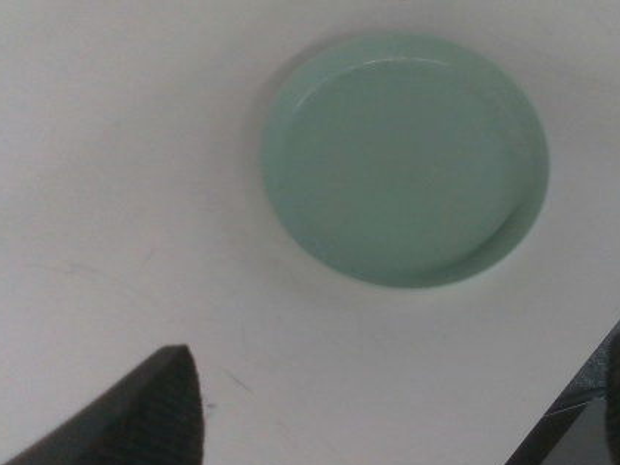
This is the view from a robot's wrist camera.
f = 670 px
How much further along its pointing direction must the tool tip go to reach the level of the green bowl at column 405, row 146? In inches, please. Around 13.1 inches.
